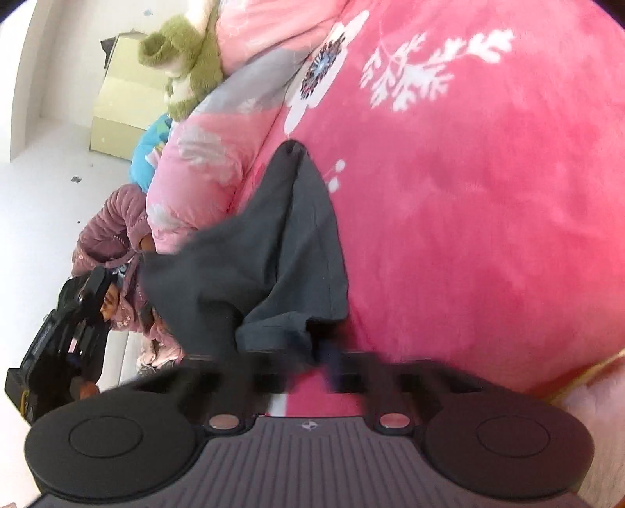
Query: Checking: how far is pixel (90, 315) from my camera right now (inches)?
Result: 9.0 in.
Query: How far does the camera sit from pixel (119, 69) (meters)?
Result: 1.426 m.
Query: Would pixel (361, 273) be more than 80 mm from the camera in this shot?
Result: Yep.
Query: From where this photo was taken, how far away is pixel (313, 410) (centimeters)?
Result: 16.4 cm.
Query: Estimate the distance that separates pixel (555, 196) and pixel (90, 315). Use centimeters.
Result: 35.1 cm.
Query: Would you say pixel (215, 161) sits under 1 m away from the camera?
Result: Yep.
